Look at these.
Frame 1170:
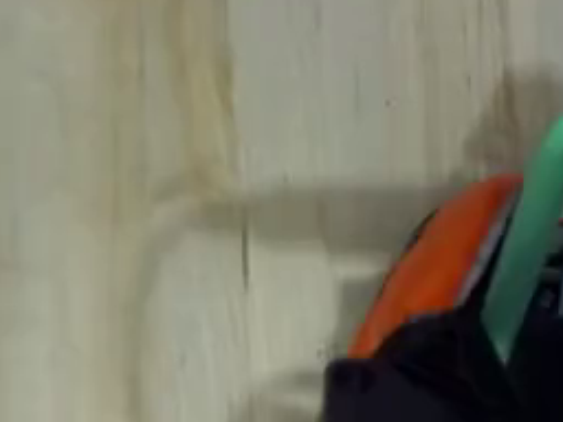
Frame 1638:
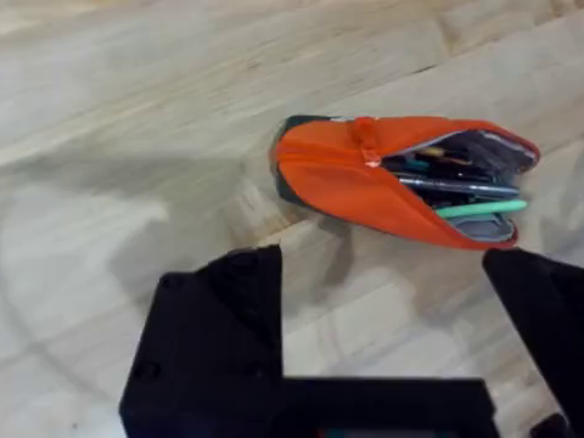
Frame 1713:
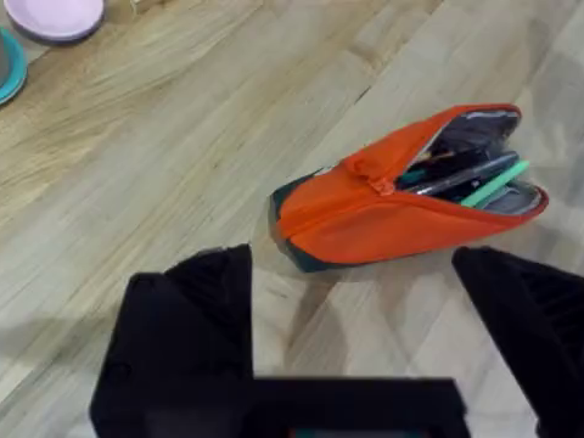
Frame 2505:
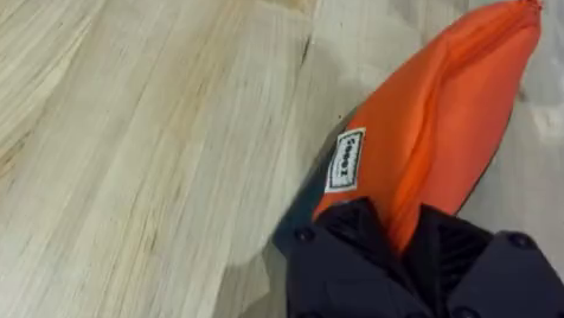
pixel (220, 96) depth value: 27.9 centimetres
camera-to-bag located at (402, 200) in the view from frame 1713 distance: 31.7 centimetres
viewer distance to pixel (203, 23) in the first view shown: 41.2 centimetres
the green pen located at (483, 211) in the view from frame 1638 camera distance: 41.3 centimetres
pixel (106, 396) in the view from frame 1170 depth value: 39.6 centimetres
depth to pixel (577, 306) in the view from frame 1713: 13.5 centimetres
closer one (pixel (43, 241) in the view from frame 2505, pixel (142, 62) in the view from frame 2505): pixel (43, 241) in the view from frame 2505
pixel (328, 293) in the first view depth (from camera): 38.5 centimetres
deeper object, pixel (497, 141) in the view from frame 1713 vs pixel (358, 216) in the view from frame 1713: pixel (497, 141) in the view from frame 1713
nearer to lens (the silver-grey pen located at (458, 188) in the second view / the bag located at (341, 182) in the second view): the bag
